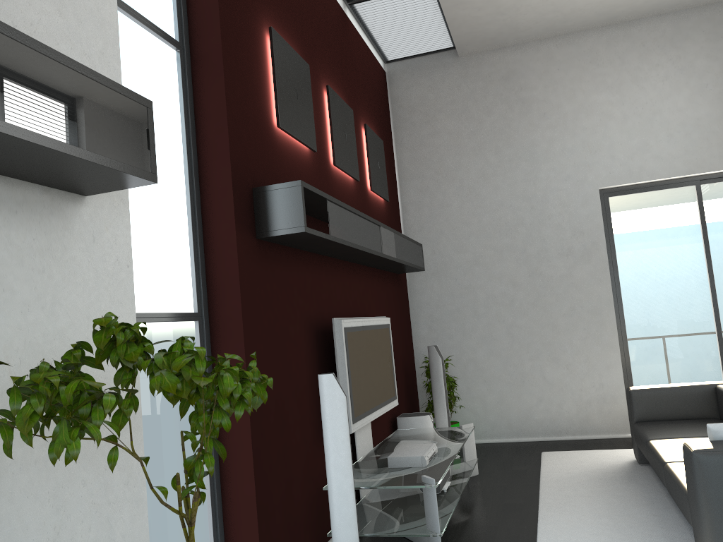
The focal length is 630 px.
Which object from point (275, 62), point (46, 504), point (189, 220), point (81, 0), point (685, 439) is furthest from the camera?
point (685, 439)

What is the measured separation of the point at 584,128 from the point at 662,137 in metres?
0.81

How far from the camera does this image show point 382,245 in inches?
207

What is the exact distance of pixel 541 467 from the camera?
18.6ft

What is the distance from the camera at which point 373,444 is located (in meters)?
5.39

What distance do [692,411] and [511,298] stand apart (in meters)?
2.27

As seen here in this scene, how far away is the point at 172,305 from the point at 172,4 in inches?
66.0

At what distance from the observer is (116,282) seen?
2401mm

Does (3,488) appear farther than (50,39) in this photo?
No

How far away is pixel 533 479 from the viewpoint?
5.32 m

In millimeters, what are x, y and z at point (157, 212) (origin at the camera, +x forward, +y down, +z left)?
(3086, -287, 1004)

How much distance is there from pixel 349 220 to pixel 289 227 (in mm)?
939

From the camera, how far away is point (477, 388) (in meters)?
7.13

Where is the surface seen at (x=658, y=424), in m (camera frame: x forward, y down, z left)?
(5.18, 1.27, -2.46)

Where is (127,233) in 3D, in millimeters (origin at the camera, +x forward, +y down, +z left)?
(2499, -151, 934)

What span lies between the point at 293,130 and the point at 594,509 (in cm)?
334

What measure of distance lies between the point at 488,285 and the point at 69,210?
18.3 ft

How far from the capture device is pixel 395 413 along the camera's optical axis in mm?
6226

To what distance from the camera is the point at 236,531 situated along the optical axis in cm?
328

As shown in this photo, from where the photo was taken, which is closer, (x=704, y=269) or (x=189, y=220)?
(x=189, y=220)

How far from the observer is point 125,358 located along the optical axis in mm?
1639

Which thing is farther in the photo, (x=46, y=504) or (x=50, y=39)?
(x=50, y=39)

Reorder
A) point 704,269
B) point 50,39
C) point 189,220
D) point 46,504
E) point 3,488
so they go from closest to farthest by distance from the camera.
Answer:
1. point 3,488
2. point 46,504
3. point 50,39
4. point 189,220
5. point 704,269
